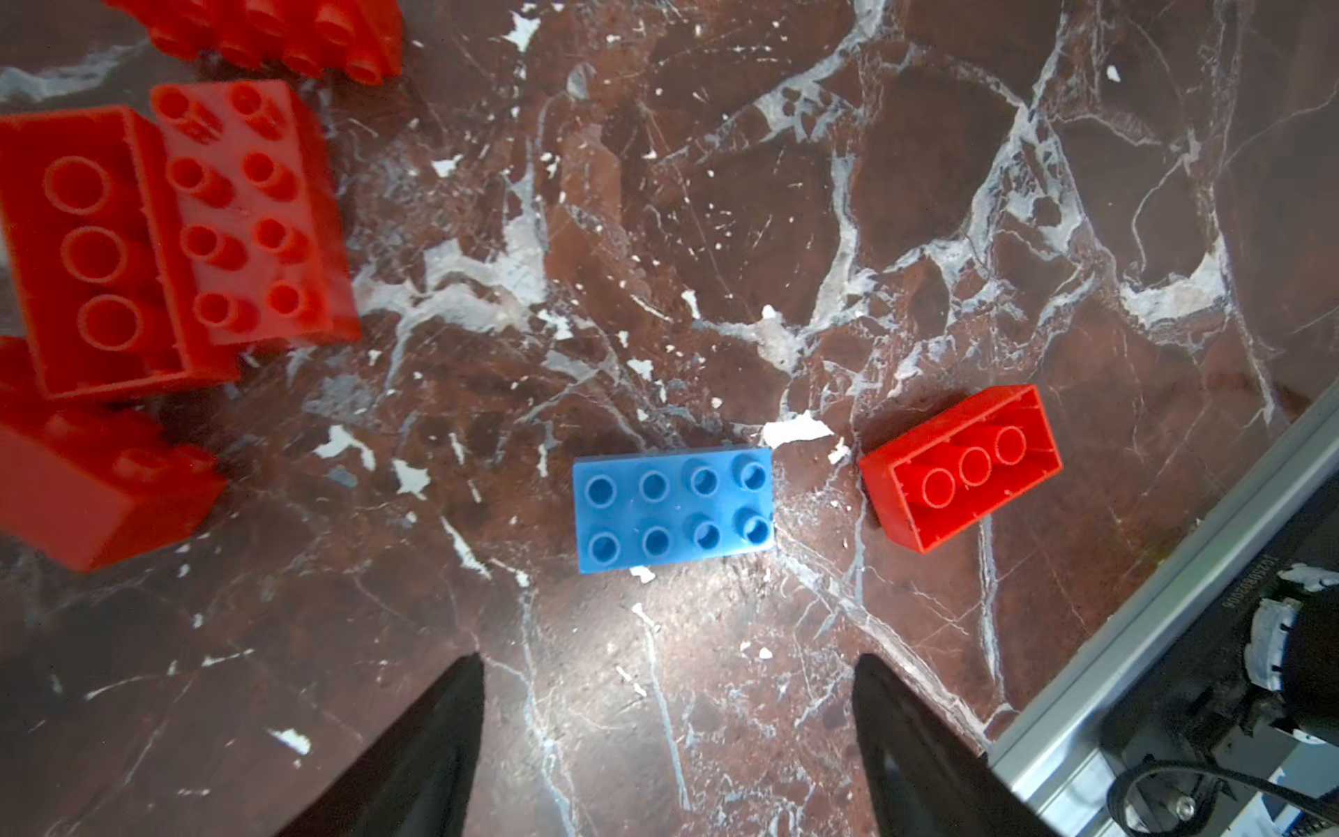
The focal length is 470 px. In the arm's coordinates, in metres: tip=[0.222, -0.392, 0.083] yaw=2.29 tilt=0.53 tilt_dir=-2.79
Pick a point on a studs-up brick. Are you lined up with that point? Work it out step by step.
Studs-up brick: at (248, 167)
Spot straight below the gripper: (625, 573)
Offset right in the image ≈ -0.102 m
Offset up in the image ≈ 0.112 m
Image right, in the arm's axes = (cos(yaw), sin(yaw)) = (cos(2.29), sin(2.29)) = (-0.659, 0.752)
Image up, in the arm's axes = (-sin(yaw), cos(yaw)) = (-0.752, -0.659)
Move = offset right × image right + offset up × image up = -0.102 × (-0.659, 0.752) + 0.112 × (-0.752, -0.659) = (-0.017, -0.151) m
Target = tip + move = (0.222, -0.392) + (-0.017, -0.151) = (0.205, -0.543) m
Distance to move = √((-0.017)² + (-0.151)²) = 0.152 m
Lined up (within 0.02 m)? 0.152 ≥ 0.02, so no
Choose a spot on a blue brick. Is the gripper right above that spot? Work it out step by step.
Blue brick: at (662, 507)
Spot straight below the gripper: (625, 573)
Offset right in the image ≈ 0.008 m
Offset up in the image ≈ 0.025 m
Image right, in the arm's axes = (cos(yaw), sin(yaw)) = (cos(2.29), sin(2.29)) = (-0.659, 0.752)
Image up, in the arm's axes = (-sin(yaw), cos(yaw)) = (-0.752, -0.659)
Move = offset right × image right + offset up × image up = 0.008 × (-0.659, 0.752) + 0.025 × (-0.752, -0.659) = (-0.024, -0.010) m
Target = tip + move = (0.222, -0.392) + (-0.024, -0.010) = (0.198, -0.402) m
Distance to move = √((-0.024)² + (-0.010)²) = 0.026 m
Lined up (within 0.02 m)? 0.026 ≥ 0.02, so no
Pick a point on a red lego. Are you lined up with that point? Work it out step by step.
Red lego: at (978, 455)
Spot straight below the gripper: (625, 573)
Offset right in the image ≈ 0.123 m
Offset up in the image ≈ 0.039 m
Image right, in the arm's axes = (cos(yaw), sin(yaw)) = (cos(2.29), sin(2.29)) = (-0.659, 0.752)
Image up, in the arm's axes = (-sin(yaw), cos(yaw)) = (-0.752, -0.659)
Move = offset right × image right + offset up × image up = 0.123 × (-0.659, 0.752) + 0.039 × (-0.752, -0.659) = (-0.110, 0.067) m
Target = tip + move = (0.222, -0.392) + (-0.110, 0.067) = (0.112, -0.325) m
Distance to move = √((-0.110)² + 0.067²) = 0.129 m
Lined up (within 0.02 m)? 0.129 ≥ 0.02, so no
